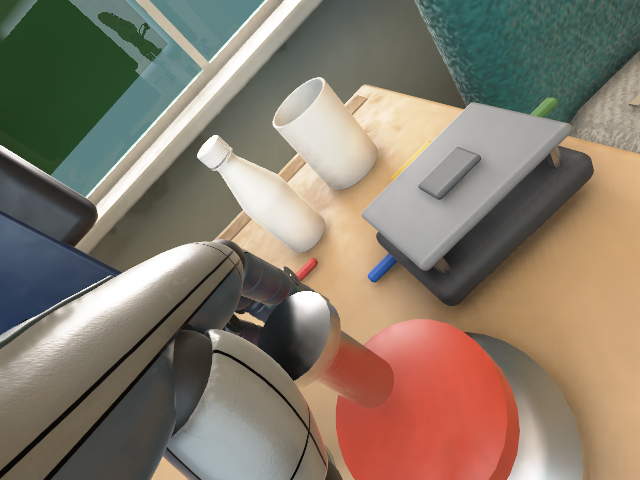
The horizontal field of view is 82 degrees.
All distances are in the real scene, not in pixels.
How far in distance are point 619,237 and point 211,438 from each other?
274mm

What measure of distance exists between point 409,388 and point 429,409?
14mm

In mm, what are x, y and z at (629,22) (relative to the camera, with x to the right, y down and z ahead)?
(473, -332, 562)

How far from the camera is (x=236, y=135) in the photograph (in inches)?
42.15

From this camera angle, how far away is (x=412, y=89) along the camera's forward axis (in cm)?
121.6

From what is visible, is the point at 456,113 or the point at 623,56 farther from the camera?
the point at 623,56

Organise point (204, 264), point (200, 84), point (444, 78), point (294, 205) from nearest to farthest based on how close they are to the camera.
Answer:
point (204, 264) → point (294, 205) → point (200, 84) → point (444, 78)

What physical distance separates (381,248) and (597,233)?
172 mm

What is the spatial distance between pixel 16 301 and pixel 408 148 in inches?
16.08

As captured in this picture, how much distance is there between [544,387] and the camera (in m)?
0.199

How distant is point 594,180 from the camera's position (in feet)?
0.880

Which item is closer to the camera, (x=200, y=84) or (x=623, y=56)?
(x=623, y=56)

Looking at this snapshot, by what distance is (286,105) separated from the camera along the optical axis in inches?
17.48

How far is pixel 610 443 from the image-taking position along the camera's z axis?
0.616ft

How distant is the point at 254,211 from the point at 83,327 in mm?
326

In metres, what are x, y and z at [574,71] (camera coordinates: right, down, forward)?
(0.392, -0.259, 0.566)

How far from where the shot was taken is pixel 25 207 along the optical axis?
0.284m

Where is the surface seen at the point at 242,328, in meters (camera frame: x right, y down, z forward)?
(-0.038, 0.044, 0.181)

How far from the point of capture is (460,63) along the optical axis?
543 millimetres

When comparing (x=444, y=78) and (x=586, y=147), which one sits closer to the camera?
(x=586, y=147)

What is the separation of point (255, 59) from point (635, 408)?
3.083ft

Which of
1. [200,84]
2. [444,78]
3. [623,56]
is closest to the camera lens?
[623,56]

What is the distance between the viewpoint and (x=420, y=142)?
417mm
